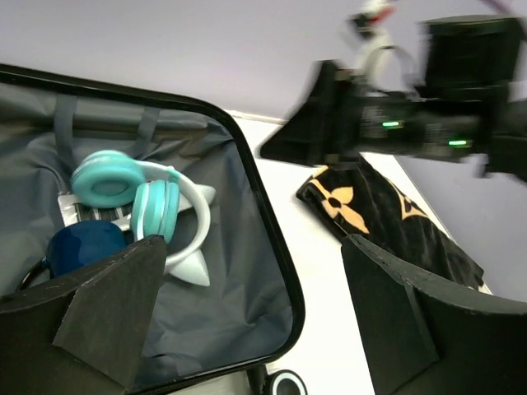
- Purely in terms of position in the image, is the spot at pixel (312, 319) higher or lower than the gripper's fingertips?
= lower
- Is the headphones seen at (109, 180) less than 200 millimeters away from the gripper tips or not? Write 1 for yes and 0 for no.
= 0
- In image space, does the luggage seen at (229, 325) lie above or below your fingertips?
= below
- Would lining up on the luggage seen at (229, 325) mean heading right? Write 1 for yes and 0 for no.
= 0
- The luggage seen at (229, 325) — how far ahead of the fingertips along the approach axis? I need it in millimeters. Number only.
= 56
